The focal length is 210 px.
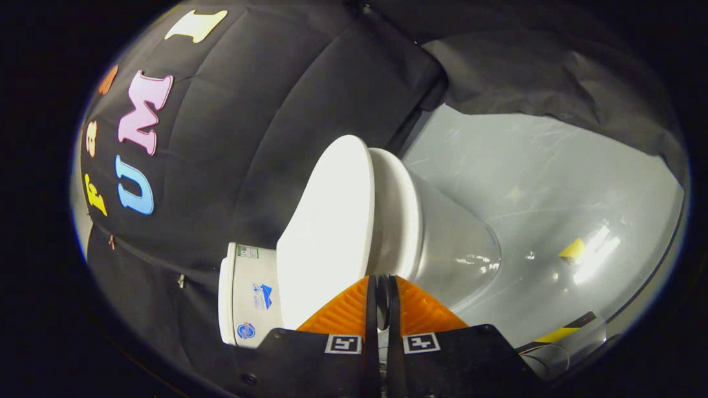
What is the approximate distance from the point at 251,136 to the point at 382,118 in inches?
22.15

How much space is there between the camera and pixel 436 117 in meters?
0.678

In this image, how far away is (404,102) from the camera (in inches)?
32.37

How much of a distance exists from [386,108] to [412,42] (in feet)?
1.216

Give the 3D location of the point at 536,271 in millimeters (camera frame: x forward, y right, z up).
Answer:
(263, 347, -173)

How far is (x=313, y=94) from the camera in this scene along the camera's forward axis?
0.688m

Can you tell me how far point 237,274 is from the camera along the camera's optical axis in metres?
0.471

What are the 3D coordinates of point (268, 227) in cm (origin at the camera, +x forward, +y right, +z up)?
(104.5, -46.6, -17.9)

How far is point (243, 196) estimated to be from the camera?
2.858 feet

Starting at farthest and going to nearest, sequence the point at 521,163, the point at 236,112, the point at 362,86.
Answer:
the point at 362,86 > the point at 236,112 > the point at 521,163

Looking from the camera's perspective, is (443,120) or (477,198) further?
(443,120)

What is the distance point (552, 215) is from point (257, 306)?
738 millimetres

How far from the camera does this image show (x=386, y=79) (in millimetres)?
725

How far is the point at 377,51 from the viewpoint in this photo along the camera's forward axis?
0.621 meters

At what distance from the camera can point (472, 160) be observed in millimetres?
509

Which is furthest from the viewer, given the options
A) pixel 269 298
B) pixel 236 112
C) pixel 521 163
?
pixel 236 112

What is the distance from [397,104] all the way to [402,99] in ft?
0.123

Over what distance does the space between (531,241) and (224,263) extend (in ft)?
2.614

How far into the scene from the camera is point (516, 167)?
0.390 m

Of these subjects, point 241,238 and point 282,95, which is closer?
point 282,95

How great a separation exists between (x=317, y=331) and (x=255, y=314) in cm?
48.7

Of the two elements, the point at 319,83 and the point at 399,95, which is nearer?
the point at 319,83

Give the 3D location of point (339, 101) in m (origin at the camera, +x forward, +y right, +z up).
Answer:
(0.739, -0.069, 0.441)
